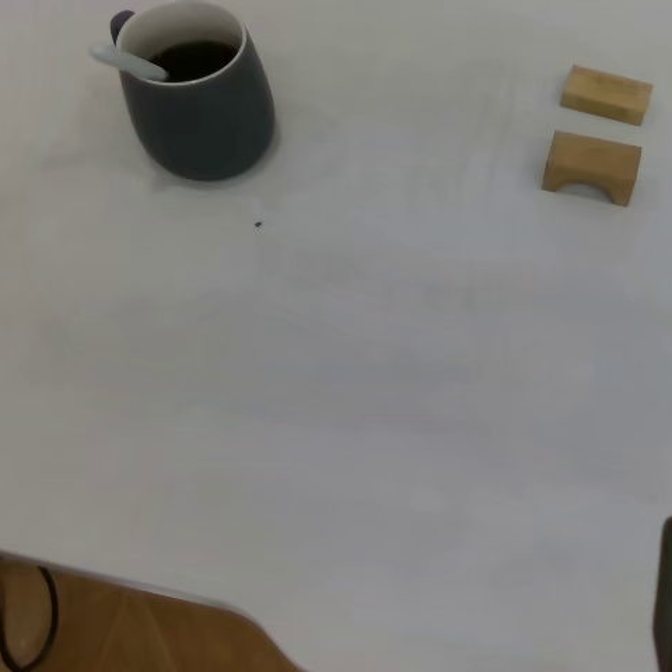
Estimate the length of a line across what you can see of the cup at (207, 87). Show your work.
Physical size ≈ 9.1 cm
Edges: (128, 104), (265, 76)
Size in the image = √((265 - 128)² + (104 - 76)²) = 140 px
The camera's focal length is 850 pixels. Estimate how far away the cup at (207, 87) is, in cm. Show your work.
Distance = focal length · physical size / size in the image = 850 · 9.1 / 140 = 55.2 cm
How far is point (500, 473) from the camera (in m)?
0.485
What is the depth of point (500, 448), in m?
0.492
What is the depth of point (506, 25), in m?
0.660
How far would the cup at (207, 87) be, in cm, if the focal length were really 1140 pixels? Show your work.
Distance = focal length · physical size / size in the image = 1140 · 9.1 / 140 = 74.1 cm
